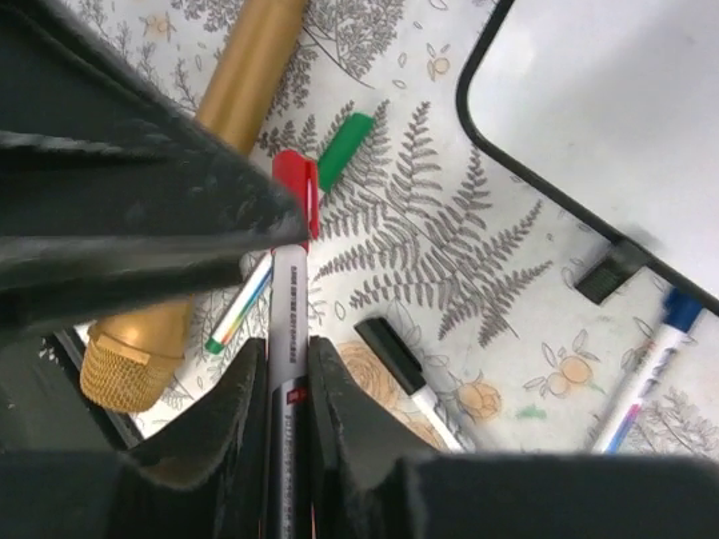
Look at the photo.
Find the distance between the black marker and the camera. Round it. It's roughly 27 centimeters from the lens.
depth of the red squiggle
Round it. I can't answer that: there isn't a red squiggle in the photo.
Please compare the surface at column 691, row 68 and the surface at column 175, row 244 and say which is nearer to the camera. The nearer one is the surface at column 175, row 244.
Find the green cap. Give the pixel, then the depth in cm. column 343, row 148, 28 centimeters
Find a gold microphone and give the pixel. column 250, row 66
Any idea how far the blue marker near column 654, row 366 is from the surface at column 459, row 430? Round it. ~8 centimeters
